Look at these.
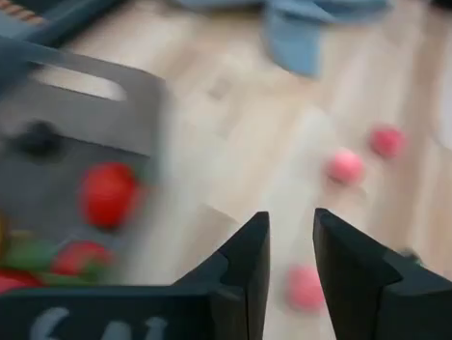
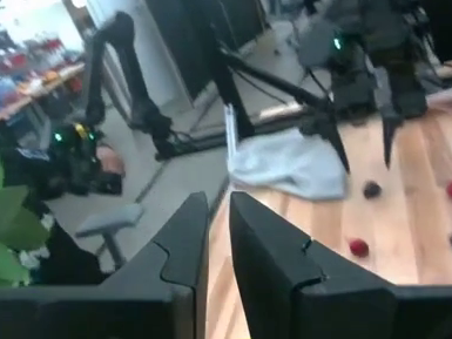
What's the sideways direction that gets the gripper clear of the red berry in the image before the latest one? Right.
